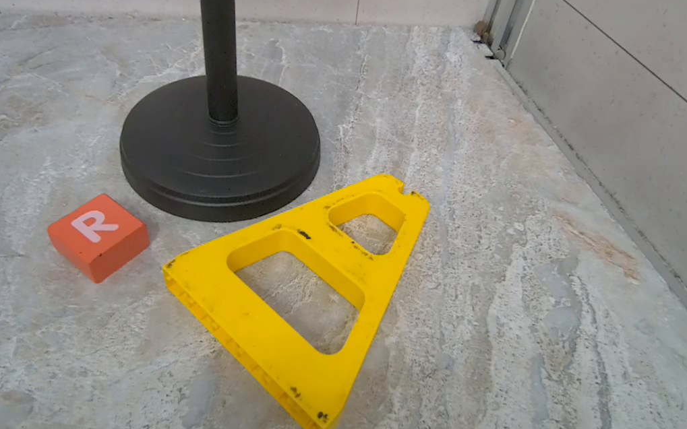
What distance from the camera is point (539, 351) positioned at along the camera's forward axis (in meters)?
0.22

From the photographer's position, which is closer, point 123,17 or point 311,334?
point 311,334

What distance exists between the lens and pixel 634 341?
233mm

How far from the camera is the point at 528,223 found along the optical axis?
0.28 metres

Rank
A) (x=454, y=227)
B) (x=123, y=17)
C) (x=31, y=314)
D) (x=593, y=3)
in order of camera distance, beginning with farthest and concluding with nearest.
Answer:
(x=123, y=17)
(x=593, y=3)
(x=454, y=227)
(x=31, y=314)

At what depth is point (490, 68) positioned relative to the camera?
40.4cm

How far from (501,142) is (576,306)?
13.4 centimetres

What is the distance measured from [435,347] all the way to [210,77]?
0.18 meters

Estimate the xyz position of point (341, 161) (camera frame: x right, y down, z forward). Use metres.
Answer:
(-0.001, -0.032, 0.295)

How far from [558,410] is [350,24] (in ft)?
1.13

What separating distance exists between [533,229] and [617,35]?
0.17m

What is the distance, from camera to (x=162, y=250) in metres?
0.23

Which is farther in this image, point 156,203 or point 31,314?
point 156,203

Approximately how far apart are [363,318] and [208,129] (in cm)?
14.5

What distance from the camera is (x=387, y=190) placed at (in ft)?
0.89

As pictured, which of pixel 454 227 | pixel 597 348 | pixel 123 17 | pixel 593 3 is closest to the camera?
pixel 597 348

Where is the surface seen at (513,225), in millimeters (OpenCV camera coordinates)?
(105, 7, 278)

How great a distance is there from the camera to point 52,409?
176 millimetres

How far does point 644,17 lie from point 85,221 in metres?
0.37

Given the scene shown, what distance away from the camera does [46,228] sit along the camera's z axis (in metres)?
0.23

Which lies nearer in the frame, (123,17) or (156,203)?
(156,203)

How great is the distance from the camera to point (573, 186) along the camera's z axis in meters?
0.31

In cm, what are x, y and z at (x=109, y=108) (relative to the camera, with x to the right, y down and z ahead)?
(-15.2, -6.5, 29.8)
